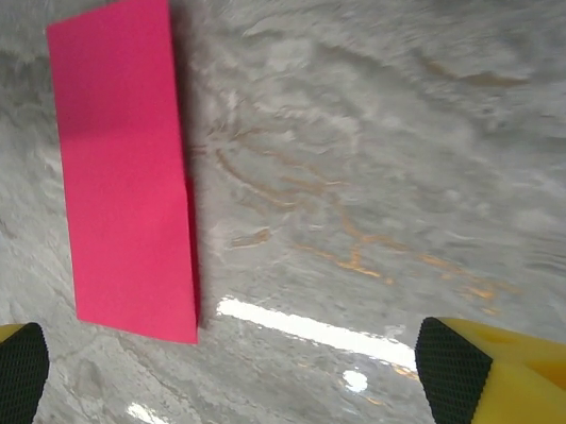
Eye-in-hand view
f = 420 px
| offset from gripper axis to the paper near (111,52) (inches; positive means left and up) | (+2.7, +1.5) |
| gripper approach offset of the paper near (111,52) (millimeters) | 183 |
